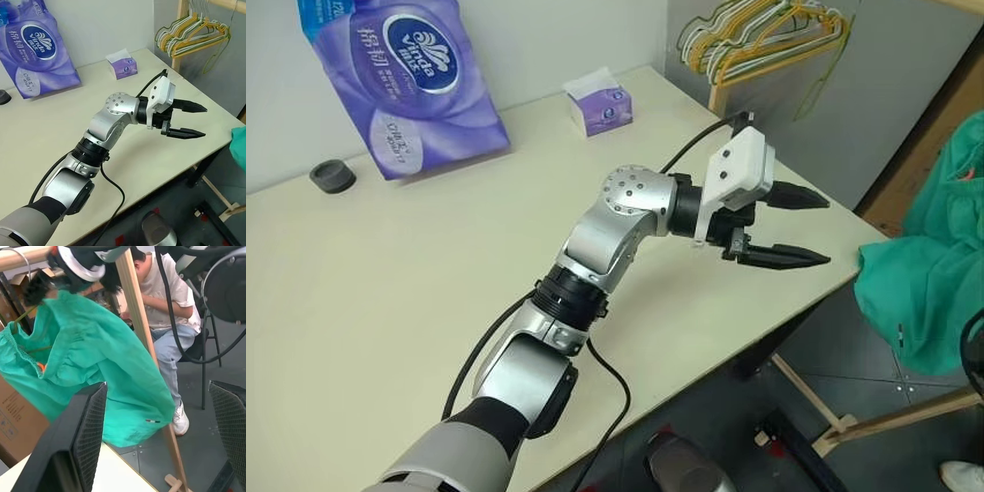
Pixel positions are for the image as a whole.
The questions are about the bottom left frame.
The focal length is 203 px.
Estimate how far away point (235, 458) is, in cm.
8.1
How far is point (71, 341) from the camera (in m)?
0.345
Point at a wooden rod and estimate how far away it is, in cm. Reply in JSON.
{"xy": [4, 259], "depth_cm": 31.9}
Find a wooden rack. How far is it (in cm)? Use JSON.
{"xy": [136, 317], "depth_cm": 47.1}
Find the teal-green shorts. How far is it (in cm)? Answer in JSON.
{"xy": [86, 369], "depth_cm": 36.8}
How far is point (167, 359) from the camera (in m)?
1.101
